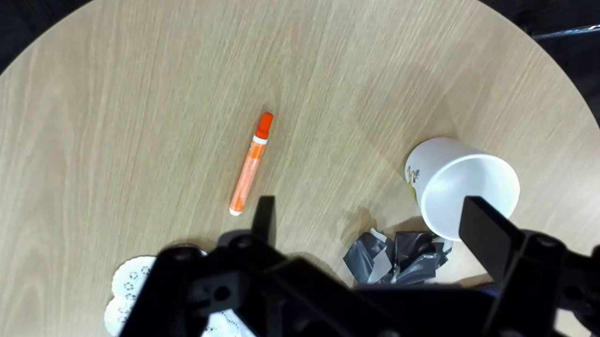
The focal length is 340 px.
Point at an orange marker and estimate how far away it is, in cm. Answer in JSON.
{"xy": [261, 136], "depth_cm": 37.5}
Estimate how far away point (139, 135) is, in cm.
38.1
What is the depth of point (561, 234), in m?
0.440
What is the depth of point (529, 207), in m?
0.425
